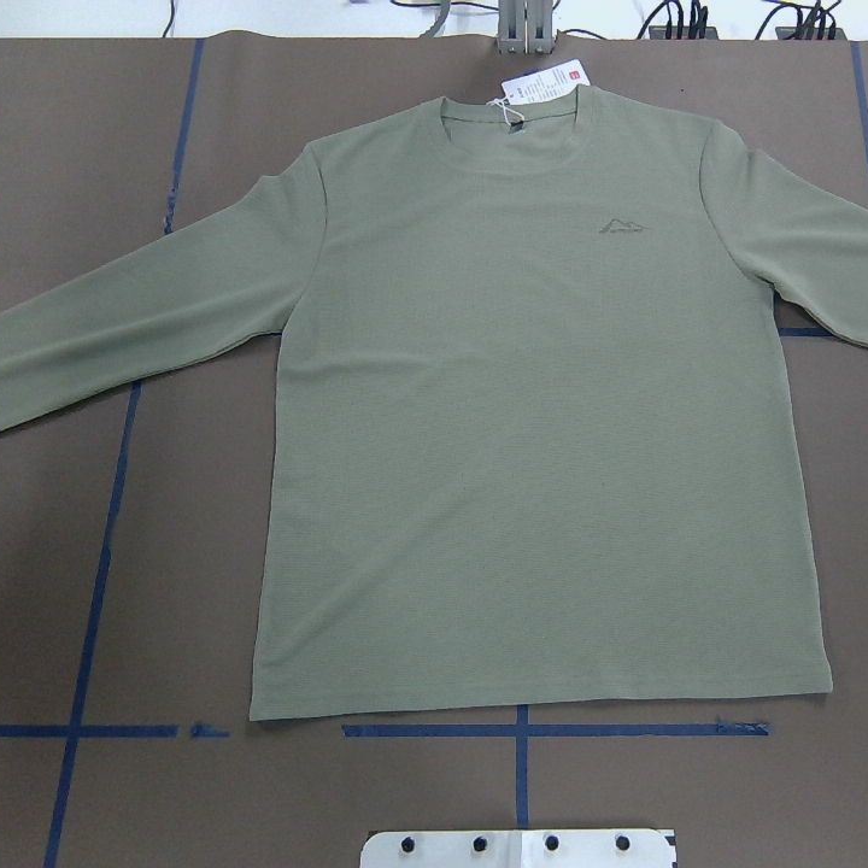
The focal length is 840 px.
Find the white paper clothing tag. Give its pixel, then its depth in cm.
(563, 77), 101.9 cm
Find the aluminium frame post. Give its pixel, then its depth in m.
(523, 27), 0.990 m
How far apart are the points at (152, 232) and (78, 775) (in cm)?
56.0
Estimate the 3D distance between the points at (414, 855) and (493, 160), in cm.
71.9
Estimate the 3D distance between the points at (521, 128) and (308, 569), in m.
0.554
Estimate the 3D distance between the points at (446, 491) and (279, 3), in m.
0.821
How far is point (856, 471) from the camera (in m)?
0.852
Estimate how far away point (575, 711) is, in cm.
76.6
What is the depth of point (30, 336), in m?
0.890
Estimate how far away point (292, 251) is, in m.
0.928
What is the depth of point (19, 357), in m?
0.874
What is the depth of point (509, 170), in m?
0.968
